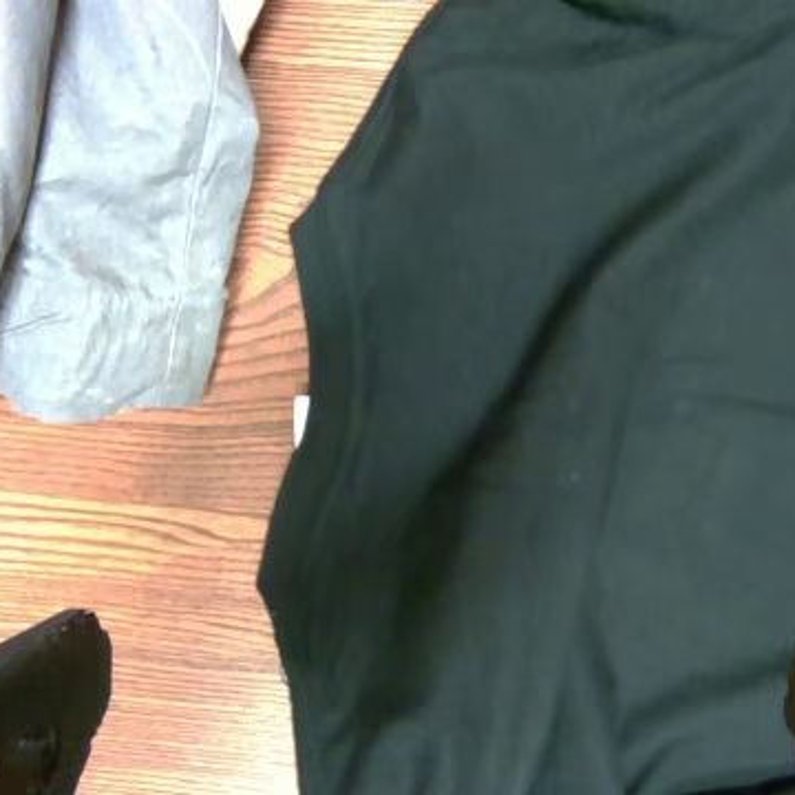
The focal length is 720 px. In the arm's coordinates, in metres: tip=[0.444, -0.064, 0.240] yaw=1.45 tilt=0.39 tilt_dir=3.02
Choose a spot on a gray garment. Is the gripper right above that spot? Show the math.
Gray garment: at (1, 142)
Going straight down, the gripper lands at: (450, 438)
Offset right in the picture ≈ -0.144 m
Offset up in the picture ≈ 0.105 m
Picture right, in the arm's axes = (cos(yaw), sin(yaw)) = (cos(1.45), sin(1.45)) = (0.121, 0.993)
Picture up, in the arm's axes = (-sin(yaw), cos(yaw)) = (-0.993, 0.121)
Move = offset right × picture right + offset up × picture up = -0.144 × (0.121, 0.993) + 0.105 × (-0.993, 0.121) = (-0.122, -0.130) m
New position = tip + move = (0.444, -0.064) + (-0.122, -0.130) = (0.322, -0.194) m
Length of the move = √((-0.122)² + (-0.130)²) = 0.178 m
Lined up (within 0.02 m)? 0.178 ≥ 0.02, so no
